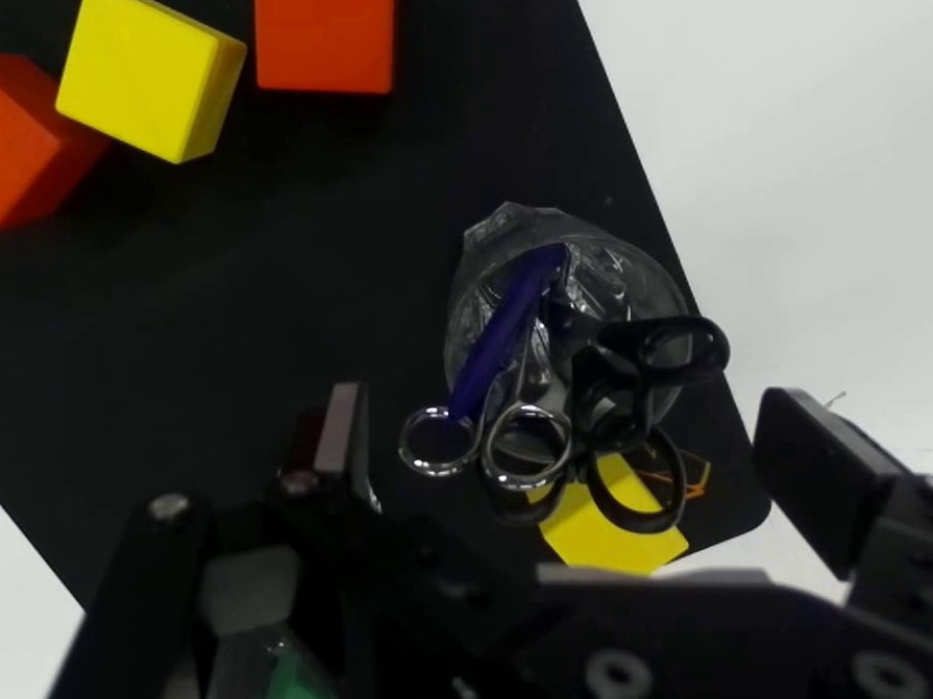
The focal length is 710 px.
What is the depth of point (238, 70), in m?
0.305
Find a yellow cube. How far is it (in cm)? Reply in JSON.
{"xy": [153, 65], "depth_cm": 26.3}
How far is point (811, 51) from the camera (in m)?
0.309
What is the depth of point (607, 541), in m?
0.326
